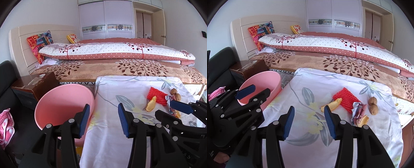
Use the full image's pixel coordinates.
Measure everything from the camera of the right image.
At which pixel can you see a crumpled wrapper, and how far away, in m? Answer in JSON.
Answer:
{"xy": [359, 111], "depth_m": 0.178}

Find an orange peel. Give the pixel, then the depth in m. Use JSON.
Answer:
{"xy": [332, 105], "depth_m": 0.227}

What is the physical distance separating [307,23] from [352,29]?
1.440m

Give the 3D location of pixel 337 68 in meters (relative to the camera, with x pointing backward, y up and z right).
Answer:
(-0.400, 0.103, 0.149)

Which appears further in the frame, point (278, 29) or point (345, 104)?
point (278, 29)

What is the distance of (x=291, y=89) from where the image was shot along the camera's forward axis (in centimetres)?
30.5

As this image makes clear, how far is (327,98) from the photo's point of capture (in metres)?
0.268

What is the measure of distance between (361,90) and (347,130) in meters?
0.281

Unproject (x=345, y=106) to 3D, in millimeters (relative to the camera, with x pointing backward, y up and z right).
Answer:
(-218, -57, 109)

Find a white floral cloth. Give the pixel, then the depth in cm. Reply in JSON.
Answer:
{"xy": [305, 82], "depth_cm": 33.4}

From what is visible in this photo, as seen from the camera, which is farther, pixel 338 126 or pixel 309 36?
pixel 309 36

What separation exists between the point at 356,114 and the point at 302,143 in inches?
6.22

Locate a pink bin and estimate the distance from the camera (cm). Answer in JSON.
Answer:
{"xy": [262, 82], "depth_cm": 38.8}

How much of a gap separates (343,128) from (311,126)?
14.3 cm

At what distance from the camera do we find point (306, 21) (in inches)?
76.24

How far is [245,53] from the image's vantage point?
675 mm

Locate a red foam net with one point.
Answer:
[347,100]

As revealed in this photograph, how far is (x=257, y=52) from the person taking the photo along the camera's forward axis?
32.41 inches

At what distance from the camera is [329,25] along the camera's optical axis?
1838 mm

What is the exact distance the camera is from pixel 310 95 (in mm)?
282

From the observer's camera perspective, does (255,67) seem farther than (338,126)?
Yes

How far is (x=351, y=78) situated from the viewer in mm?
329
